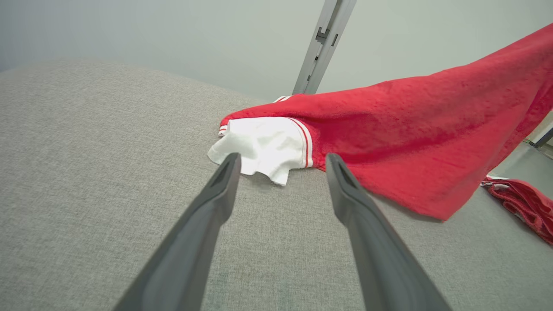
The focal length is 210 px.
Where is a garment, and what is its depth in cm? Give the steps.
Position in the image: (421, 132)
Endpoints: (379, 83), (414, 210)
Span in the image = √((414 - 379)² + (210 - 83)²) = 132 px
Physical span ≈ 16.4 cm
Depth = focal length × physical span / span in the image = 210 × 16.4 / 132 = 26.1 cm
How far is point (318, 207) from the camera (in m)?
0.23
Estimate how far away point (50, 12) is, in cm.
54.0
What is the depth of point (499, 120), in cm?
24.1
